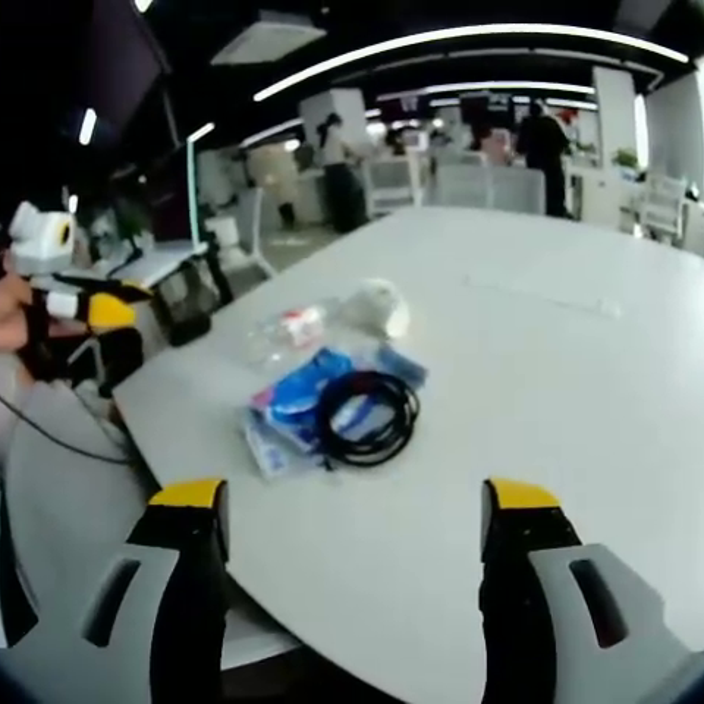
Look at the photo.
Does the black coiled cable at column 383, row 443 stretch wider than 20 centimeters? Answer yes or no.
No.
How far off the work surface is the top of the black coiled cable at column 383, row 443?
2.7 centimeters.
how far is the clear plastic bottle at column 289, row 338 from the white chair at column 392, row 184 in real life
243.6 centimeters.
